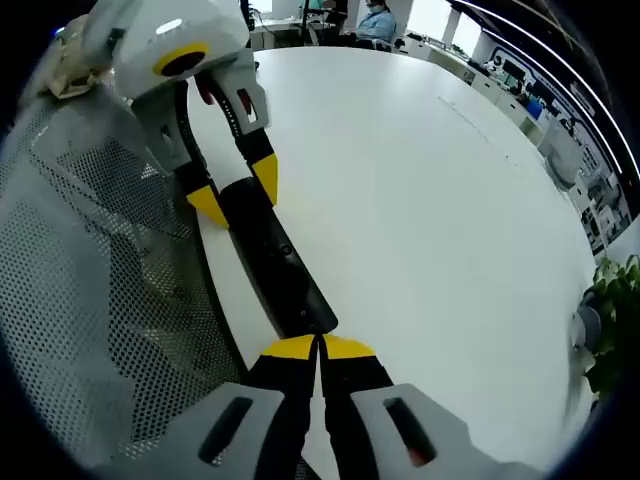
Is the spot at pixel <201, 219> less than 39 cm from the camera?
[1] No
[2] Yes
2
Is the spot at pixel <199, 351> less than 30 cm from the camera?
[1] Yes
[2] No
1
Is the spot at pixel <393, 75> less than 90 cm from the camera?
[1] No
[2] Yes
2
Is the spot at pixel <184, 126> less than 20 cm from the camera?
[1] No
[2] Yes
2
Is the spot at pixel <427, 134> less than 10 cm from the camera?
[1] Yes
[2] No
2
